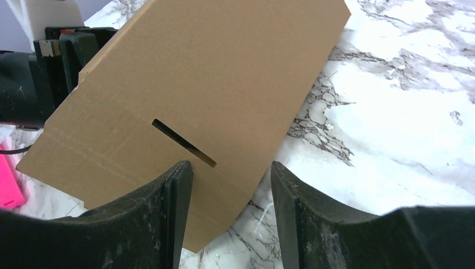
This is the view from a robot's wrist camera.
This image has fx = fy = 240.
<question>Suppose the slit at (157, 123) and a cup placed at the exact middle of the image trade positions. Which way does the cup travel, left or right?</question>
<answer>left</answer>
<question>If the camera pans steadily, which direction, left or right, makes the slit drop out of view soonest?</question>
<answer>right</answer>
